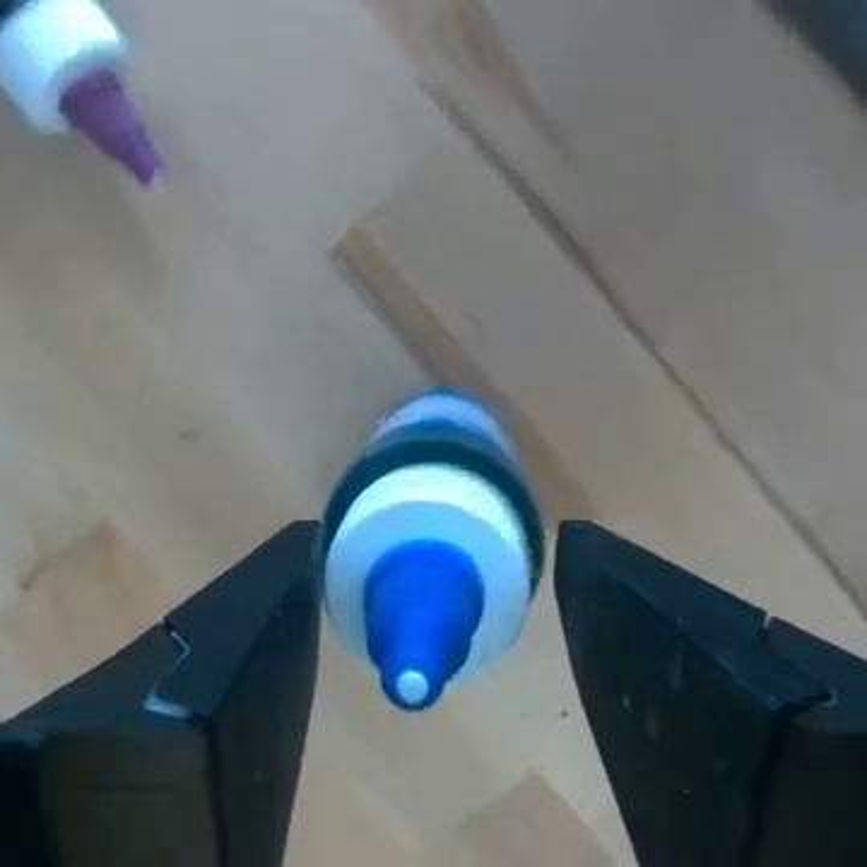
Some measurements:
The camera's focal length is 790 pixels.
measured depth of the bottle near (429, 521) (m):
0.097
true width of the bottle near (429, 521) (m):
0.033
